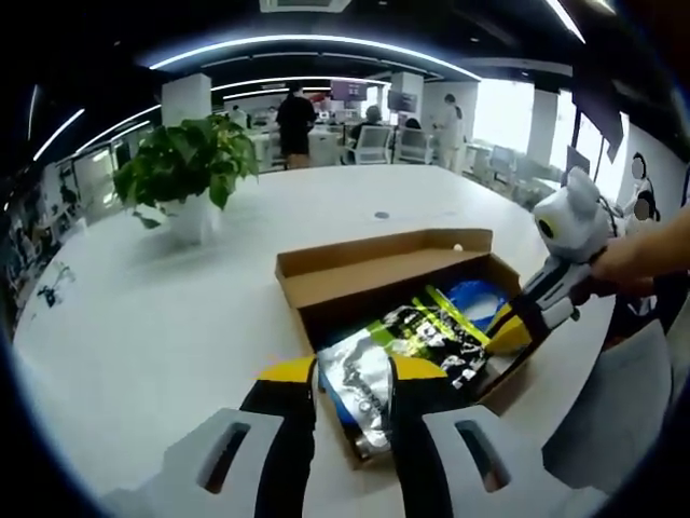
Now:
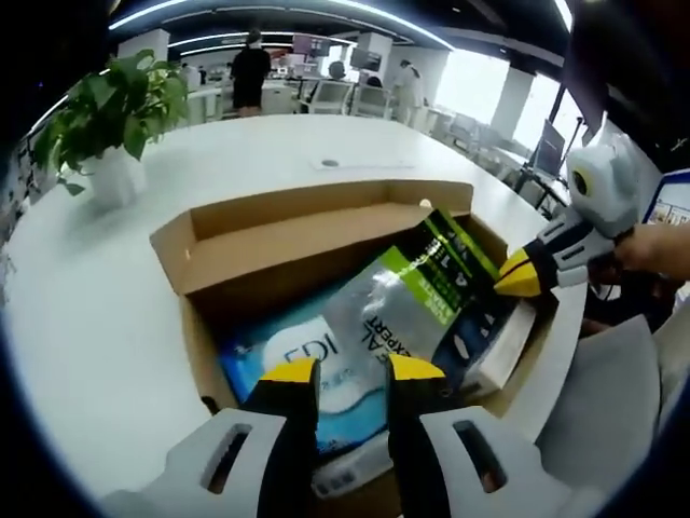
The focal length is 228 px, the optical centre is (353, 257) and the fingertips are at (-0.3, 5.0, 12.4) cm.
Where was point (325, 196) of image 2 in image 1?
[380, 245]
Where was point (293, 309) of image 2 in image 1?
[354, 328]
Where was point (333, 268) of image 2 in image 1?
[386, 297]
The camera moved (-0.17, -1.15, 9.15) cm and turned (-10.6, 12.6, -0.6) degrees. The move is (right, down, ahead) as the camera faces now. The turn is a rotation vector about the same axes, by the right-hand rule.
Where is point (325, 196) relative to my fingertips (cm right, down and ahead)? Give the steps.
In image 1: (380, 245)
Lens distortion: small
Without the rotation = (380, 245) rotated by (10.6, -12.6, 0.6) degrees = (330, 202)
Parallax in y = 202 - 196 = 6 px, too small to triangulate
Depth ~ 30.3 cm
Right of the camera ~ -3.9 cm
Down from the camera ~ -8.3 cm
Offset = (right, down, depth) - fingertips = (-3.9, -8.3, 30.3) - (-0.3, 5.0, 12.4) = (-3.6, -13.3, 17.9) cm
Between the fingers? no
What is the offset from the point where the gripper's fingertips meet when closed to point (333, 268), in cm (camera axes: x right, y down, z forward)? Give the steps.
In image 1: (386, 297)
Lens distortion: too large to triangulate
Depth ~ 16.8 cm
Right of the camera = (x - centre x) * depth / focal length = (333 - 353) * 16.8 / 228 = -1.5 cm
Down from the camera = (y - centre y) * depth / focal length = (268 - 257) * 16.8 / 228 = 0.8 cm
Offset = (right, down, depth) - fingertips = (-1.5, 0.8, 16.8) - (-0.3, 5.0, 12.4) = (-1.2, -4.2, 4.4) cm
Between the fingers? no
